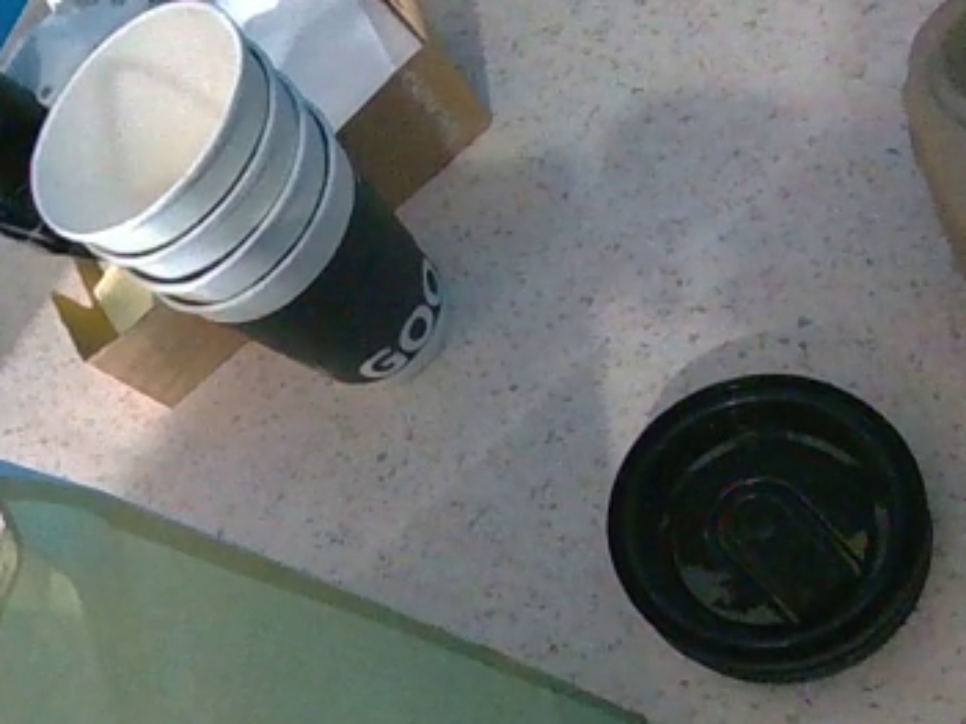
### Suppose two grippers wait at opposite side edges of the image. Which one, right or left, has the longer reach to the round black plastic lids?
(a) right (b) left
b

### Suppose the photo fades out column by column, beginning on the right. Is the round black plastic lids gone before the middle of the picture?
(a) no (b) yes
b

